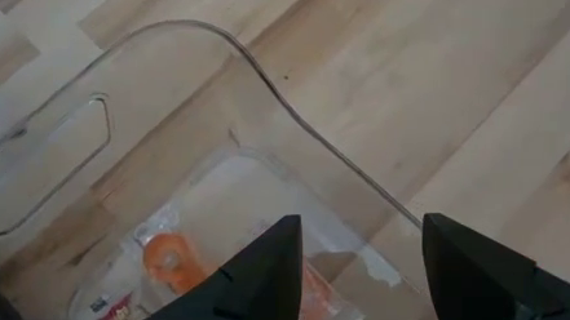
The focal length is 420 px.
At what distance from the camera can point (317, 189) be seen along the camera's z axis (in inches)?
9.42

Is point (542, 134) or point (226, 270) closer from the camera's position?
point (226, 270)

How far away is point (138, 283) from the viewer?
0.236m

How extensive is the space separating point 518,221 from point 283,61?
6.56 inches

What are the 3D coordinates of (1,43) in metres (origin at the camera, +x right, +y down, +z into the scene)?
(-0.185, -0.077, 0.288)

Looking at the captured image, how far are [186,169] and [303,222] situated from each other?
0.248ft

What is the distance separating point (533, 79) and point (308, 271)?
17.6 cm

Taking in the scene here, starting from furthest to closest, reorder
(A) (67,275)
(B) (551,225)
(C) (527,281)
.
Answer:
(A) (67,275), (B) (551,225), (C) (527,281)

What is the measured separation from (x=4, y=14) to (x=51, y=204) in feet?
0.454

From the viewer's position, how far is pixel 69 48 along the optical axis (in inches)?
11.08

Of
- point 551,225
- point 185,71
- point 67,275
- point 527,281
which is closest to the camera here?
point 527,281

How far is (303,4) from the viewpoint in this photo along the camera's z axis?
27.1 centimetres

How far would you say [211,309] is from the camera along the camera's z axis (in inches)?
2.44

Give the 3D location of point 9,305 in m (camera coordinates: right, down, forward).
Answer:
(-0.152, 0.081, 0.243)

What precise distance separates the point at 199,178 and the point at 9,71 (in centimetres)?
14.7

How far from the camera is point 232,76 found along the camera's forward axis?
10.37 inches

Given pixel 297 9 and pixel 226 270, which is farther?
pixel 297 9

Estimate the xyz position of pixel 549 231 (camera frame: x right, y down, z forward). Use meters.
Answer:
(0.146, 0.040, 0.218)

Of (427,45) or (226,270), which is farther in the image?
(427,45)

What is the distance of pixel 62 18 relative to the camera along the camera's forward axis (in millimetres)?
288

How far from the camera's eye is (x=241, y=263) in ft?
0.254

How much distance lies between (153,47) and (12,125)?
0.099 m

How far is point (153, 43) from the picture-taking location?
0.905 ft
